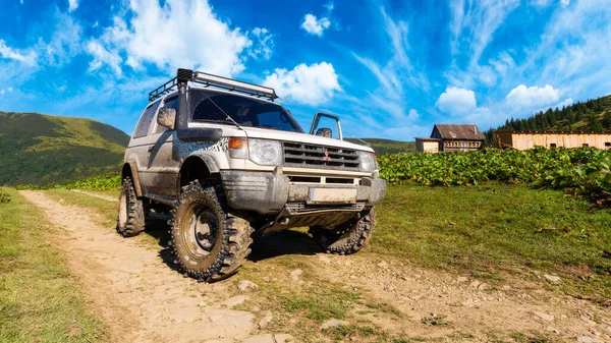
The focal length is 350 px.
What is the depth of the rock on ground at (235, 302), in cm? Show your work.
Endpoints: (224, 305), (247, 295)
Physical size ~ 24.4 cm
Size in the image = sqrt((247 - 224)**2 + (305 - 295)**2) = 25 px
Distance = focal length * physical size / size in the image = 350 * 24.4 / 25 = 341.6 cm
